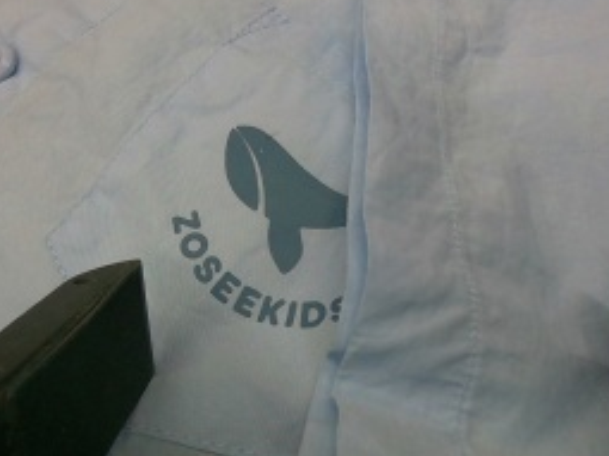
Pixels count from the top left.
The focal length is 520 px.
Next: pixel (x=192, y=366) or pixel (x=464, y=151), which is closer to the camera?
pixel (x=192, y=366)

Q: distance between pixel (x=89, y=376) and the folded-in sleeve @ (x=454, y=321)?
6.4 cm

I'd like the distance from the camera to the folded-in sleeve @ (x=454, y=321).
9.8 cm

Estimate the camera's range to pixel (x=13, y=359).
6.6 cm

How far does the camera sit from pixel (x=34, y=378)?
6.5 cm

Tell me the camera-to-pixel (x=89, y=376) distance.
7.8 cm

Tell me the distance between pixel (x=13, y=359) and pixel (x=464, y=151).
10.7 cm

